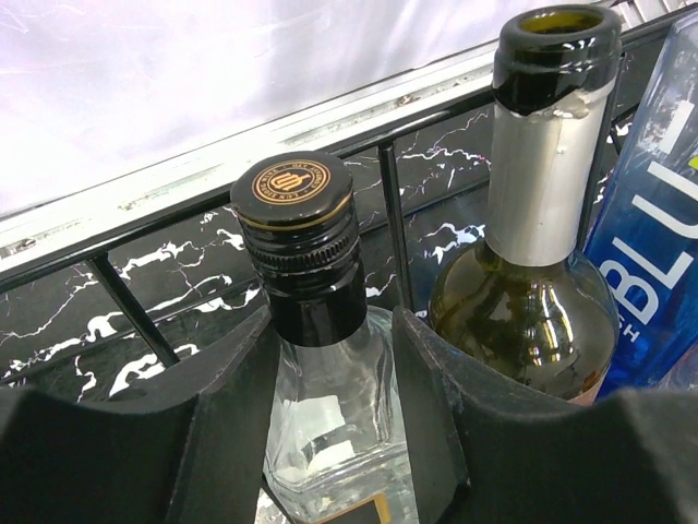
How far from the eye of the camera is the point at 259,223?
3.96 inches

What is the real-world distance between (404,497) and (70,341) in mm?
251

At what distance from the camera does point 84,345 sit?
297 mm

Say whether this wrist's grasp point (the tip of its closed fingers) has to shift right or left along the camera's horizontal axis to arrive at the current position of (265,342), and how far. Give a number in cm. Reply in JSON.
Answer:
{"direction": "left", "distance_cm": 2.0}

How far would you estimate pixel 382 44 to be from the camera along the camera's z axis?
1.076 feet

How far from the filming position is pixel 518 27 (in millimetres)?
103

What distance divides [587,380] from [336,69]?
281 millimetres

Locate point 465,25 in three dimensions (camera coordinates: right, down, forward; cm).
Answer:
(10.4, -20.1, 35.5)

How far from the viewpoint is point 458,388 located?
79 millimetres

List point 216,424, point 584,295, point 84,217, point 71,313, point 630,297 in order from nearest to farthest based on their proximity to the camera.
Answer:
point 216,424, point 584,295, point 630,297, point 71,313, point 84,217

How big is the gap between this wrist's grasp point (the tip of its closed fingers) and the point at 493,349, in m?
0.06

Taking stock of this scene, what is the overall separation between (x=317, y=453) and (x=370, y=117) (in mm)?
293

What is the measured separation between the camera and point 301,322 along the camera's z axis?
0.402 feet

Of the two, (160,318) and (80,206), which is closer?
(160,318)

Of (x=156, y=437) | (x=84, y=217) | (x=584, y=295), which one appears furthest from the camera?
(x=84, y=217)

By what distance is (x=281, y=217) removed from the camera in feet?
0.33

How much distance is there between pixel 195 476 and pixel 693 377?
24.4cm

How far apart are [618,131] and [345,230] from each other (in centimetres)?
36.5

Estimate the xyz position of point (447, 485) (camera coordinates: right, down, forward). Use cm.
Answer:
(1.9, 3.9, 7.6)

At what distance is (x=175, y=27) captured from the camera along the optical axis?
222 millimetres

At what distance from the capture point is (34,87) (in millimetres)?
221

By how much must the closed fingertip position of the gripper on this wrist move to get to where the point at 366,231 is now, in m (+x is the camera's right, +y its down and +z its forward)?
(0.022, -0.044, 0.177)

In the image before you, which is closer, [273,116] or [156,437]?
[156,437]

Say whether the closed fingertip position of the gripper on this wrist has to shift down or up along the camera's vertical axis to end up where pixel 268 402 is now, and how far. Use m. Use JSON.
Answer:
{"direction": "down", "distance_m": 0.024}

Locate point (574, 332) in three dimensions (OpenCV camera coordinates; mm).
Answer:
(84, 24, 153)

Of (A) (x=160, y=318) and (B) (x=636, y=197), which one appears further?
(A) (x=160, y=318)

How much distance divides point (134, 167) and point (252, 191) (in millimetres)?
279
